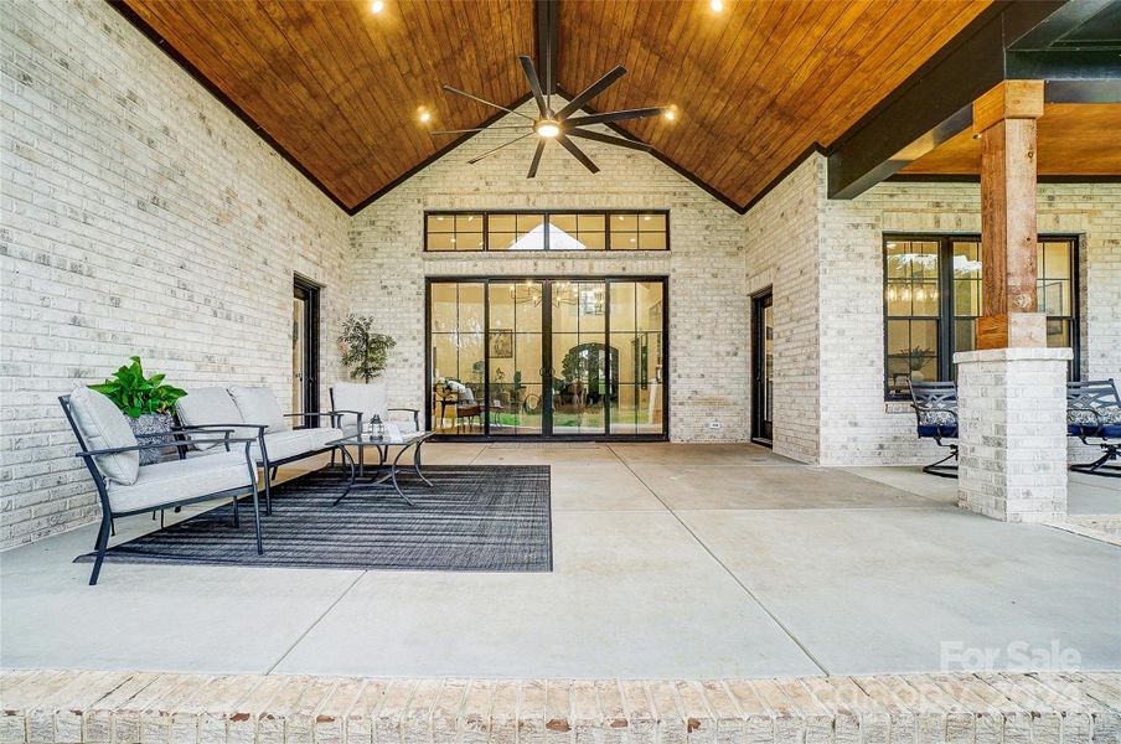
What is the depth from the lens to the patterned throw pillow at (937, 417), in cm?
525.8
